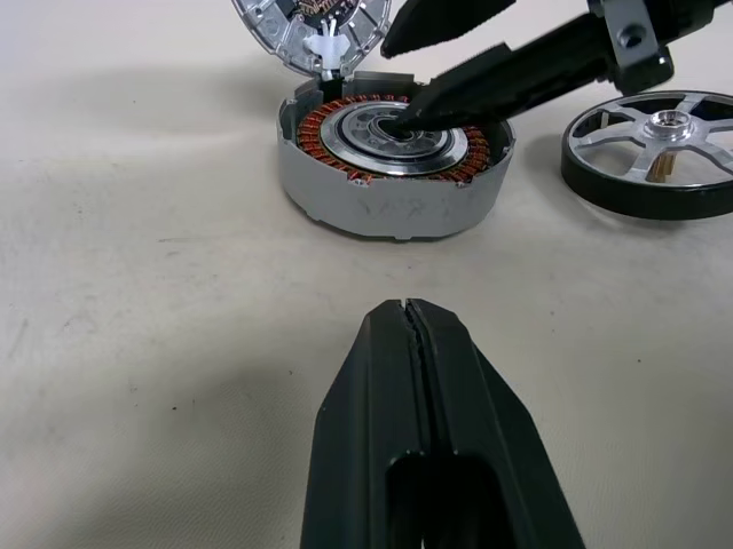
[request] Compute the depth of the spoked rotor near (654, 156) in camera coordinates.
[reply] About 18.3 cm
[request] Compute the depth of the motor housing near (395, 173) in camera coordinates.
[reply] About 16.2 cm
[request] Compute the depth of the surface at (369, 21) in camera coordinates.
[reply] About 21.3 cm
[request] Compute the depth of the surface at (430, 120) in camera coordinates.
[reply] About 16.5 cm
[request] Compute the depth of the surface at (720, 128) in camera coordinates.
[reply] About 18.6 cm
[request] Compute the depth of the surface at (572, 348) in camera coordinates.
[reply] About 14.2 cm
